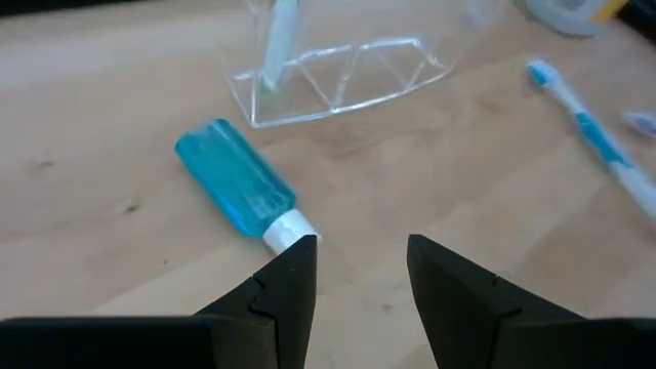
[INFO] width of the blue tube: 1.3 in
[INFO] estimated depth of the station: 9.8 in
[INFO] range to the blue tube: 6.4 in
